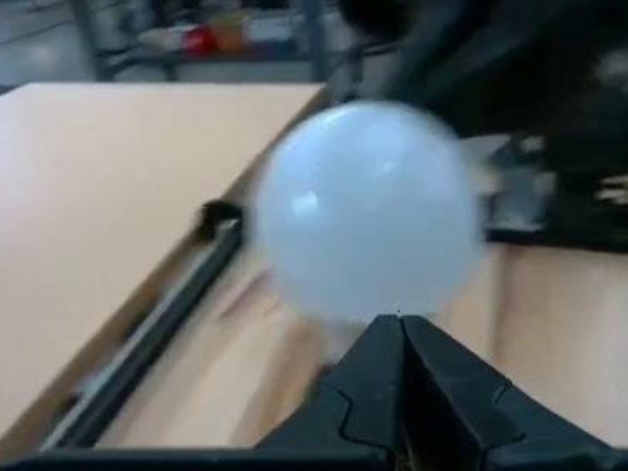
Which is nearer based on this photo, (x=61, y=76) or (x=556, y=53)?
(x=556, y=53)

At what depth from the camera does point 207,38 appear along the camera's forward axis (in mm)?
2483

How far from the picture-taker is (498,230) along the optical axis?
551mm

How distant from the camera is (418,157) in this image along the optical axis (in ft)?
0.387

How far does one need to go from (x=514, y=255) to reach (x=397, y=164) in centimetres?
45.8

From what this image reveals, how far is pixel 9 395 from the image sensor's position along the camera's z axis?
46.6 cm

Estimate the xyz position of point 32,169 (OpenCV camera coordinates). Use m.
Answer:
(-0.445, -0.105, 0.880)

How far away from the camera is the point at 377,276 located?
0.117 meters

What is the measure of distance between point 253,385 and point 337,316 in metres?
0.340

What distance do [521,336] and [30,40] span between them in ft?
15.492

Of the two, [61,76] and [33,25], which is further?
[33,25]

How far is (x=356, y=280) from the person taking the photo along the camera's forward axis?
117 millimetres

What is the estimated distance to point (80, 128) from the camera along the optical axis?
3.352ft

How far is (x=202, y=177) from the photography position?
2.556ft

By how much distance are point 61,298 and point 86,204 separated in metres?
0.213

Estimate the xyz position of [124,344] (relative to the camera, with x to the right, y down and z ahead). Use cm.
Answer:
(-18.6, 10.8, 53.9)

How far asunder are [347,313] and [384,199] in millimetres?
27

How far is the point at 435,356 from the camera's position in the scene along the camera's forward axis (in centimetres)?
8.2

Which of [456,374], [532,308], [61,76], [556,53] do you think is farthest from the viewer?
[61,76]

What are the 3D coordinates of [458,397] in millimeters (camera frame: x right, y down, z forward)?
(19, 21, 68)

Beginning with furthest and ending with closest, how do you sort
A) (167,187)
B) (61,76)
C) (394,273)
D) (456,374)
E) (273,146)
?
(61,76) > (273,146) > (167,187) > (394,273) > (456,374)

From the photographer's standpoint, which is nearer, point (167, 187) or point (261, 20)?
point (167, 187)

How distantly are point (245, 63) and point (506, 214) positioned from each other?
2092mm
